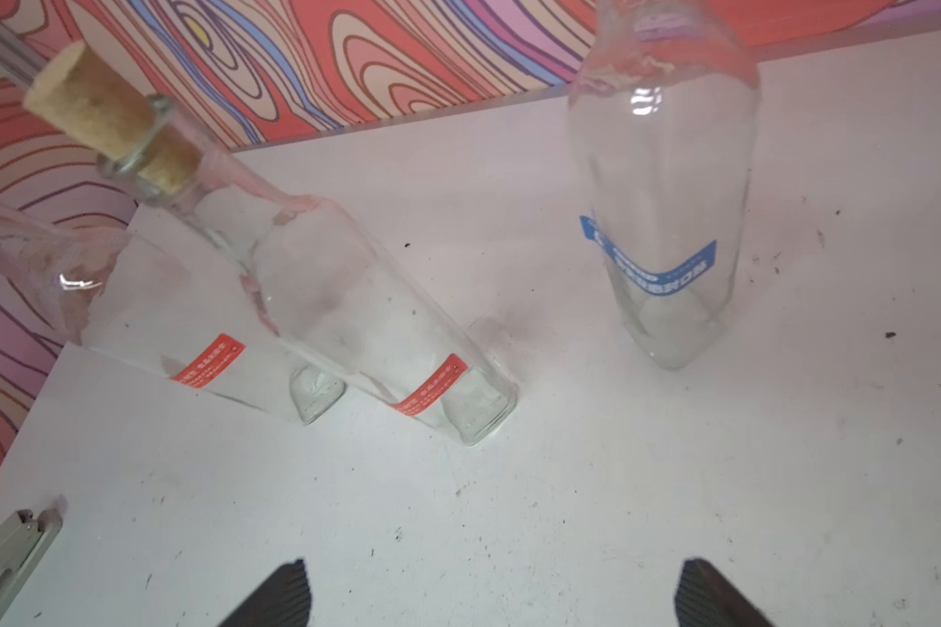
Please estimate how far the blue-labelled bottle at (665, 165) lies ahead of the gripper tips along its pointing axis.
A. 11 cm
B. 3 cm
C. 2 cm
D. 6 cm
A

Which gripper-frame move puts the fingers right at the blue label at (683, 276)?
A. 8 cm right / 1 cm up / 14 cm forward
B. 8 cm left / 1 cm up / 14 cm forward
A

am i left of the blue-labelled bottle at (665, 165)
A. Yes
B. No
A

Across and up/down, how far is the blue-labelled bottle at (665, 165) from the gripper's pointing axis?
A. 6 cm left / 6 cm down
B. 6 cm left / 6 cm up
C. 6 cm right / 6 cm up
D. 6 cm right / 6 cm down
C

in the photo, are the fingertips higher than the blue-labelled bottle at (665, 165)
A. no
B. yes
A

